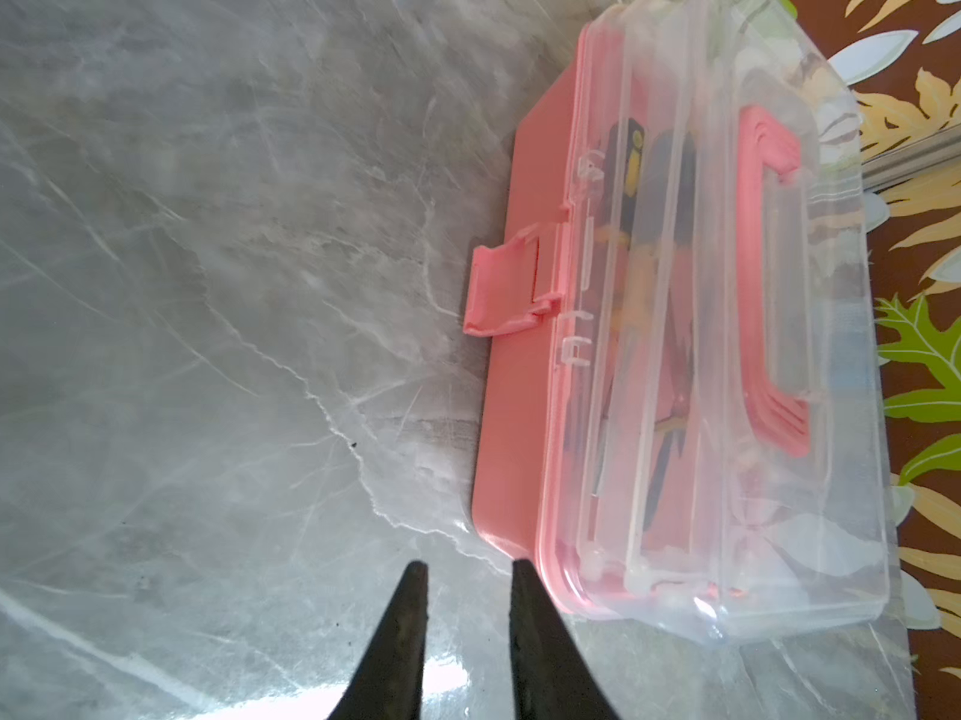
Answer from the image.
1. For avoiding the case seen at [636, 241], which lateral direction is correct for the gripper?
A: left
B: right
A: left
2. Is the pink latch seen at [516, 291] to the right of the parallel jaws?
A: Yes
B: No
A: Yes
3. Should the gripper go up or down in the frame to retreat from the case seen at [636, 241]?
A: down
B: up
A: down
4. Is a 6.8cm forward movement of the gripper going to overshoot the pink latch with the fingertips?
A: No
B: Yes
A: No
